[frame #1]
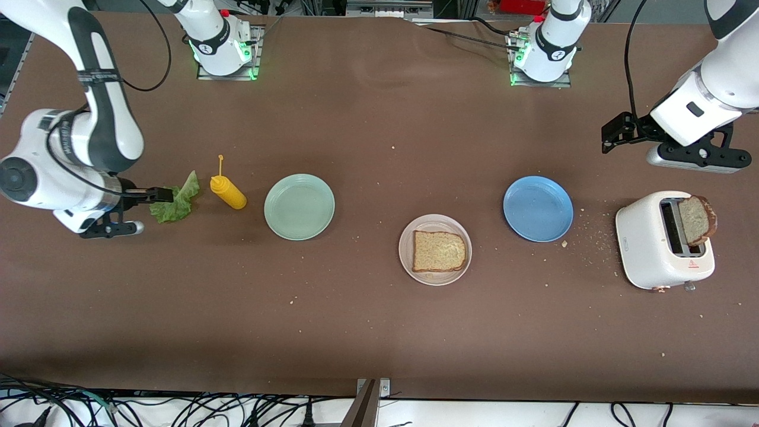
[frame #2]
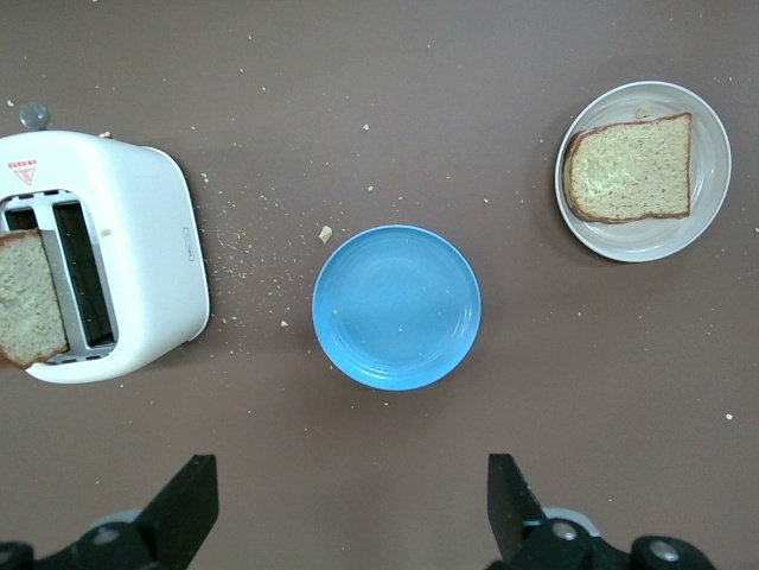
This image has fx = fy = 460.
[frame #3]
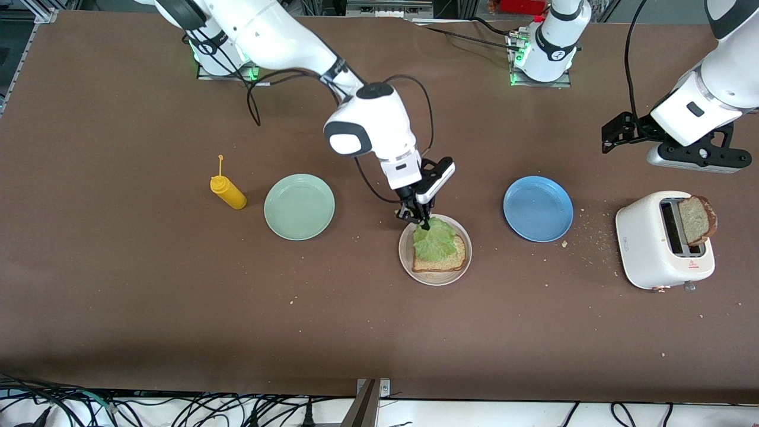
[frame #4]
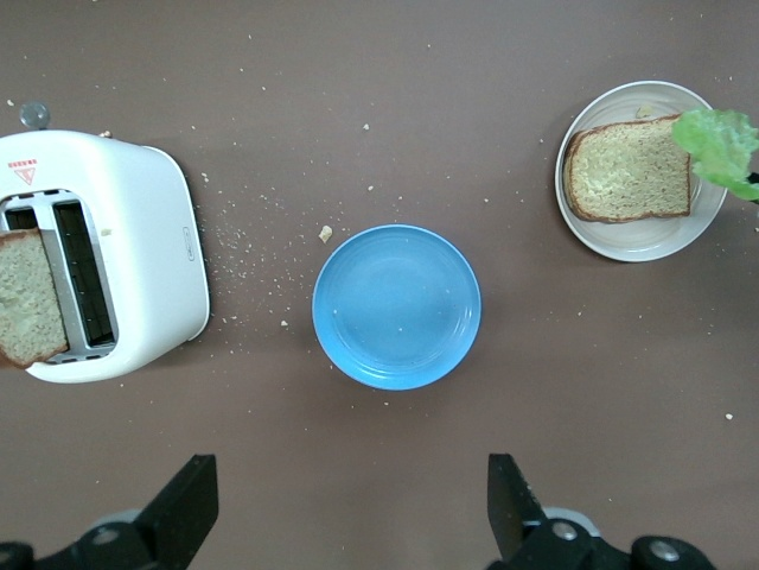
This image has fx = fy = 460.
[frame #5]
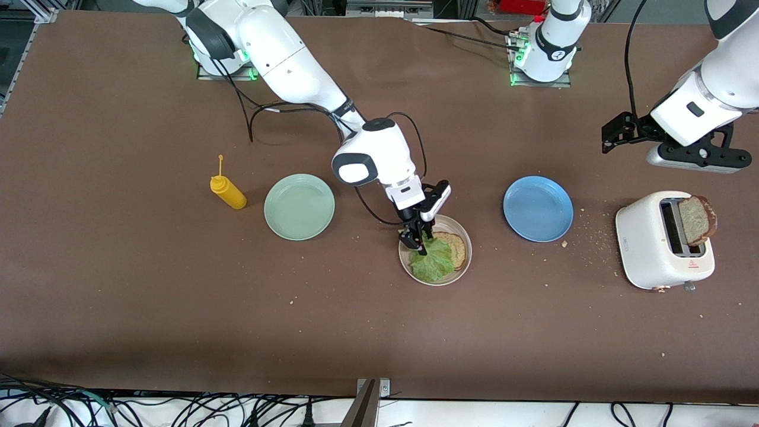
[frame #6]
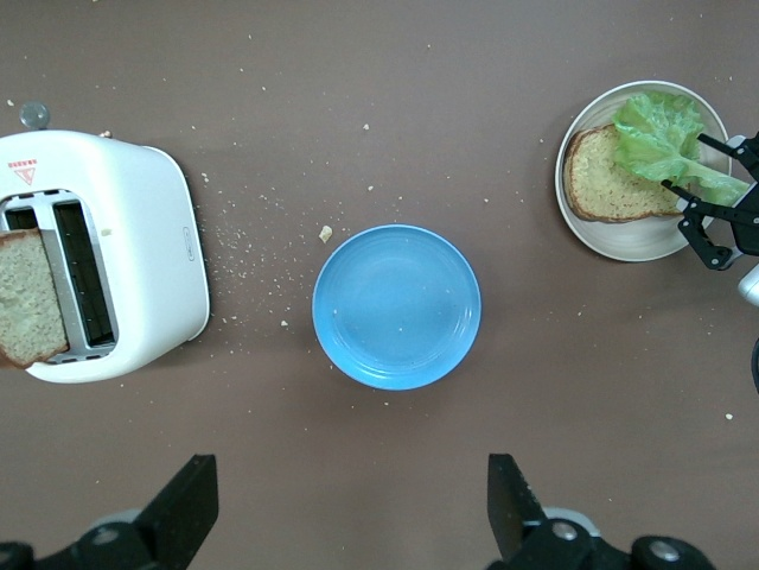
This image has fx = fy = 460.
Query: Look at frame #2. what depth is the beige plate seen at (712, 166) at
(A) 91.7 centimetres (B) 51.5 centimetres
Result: (B)
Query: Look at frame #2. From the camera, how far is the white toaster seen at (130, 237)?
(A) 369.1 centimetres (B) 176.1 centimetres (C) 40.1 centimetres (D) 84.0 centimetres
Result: (C)
